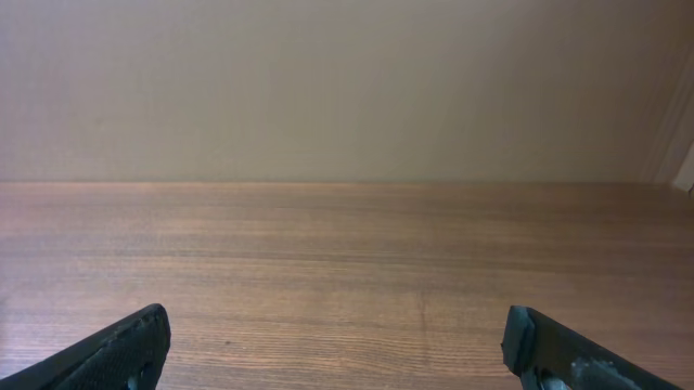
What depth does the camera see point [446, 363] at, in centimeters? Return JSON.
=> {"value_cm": 29.4}
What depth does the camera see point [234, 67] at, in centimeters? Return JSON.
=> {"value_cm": 56.4}
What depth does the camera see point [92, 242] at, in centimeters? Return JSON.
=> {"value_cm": 47.2}
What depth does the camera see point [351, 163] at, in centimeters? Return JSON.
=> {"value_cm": 62.8}
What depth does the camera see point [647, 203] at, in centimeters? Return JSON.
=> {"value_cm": 54.3}
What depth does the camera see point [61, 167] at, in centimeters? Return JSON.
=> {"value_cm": 65.1}
